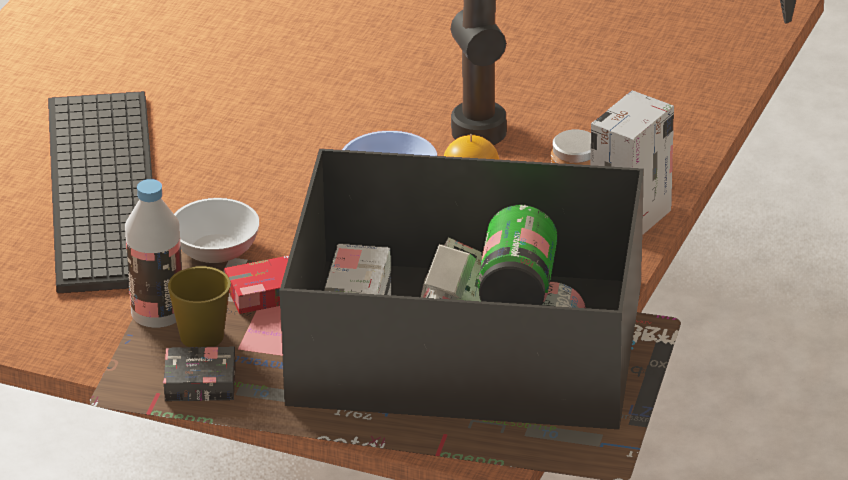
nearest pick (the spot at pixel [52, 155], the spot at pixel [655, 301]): the spot at pixel [52, 155]
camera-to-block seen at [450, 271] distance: 4.54m
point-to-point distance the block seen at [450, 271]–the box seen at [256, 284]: 0.28m
